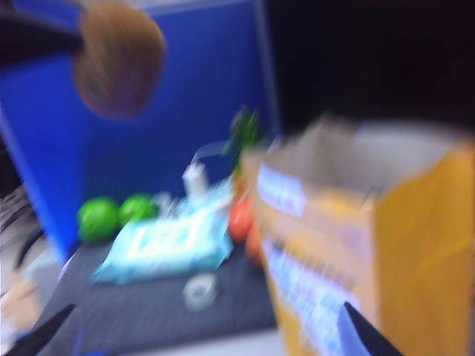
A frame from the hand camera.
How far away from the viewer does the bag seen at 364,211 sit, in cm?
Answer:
18.4 cm.
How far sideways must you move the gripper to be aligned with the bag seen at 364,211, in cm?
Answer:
My estimate is 7.4 cm to the right.
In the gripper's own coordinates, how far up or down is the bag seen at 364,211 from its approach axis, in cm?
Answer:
You'd move 3.0 cm down.
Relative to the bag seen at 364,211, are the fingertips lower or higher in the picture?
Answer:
In the picture, the fingertips appear lower than the bag seen at 364,211.
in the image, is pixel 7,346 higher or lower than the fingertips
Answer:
Pixel 7,346 is lower in the image.
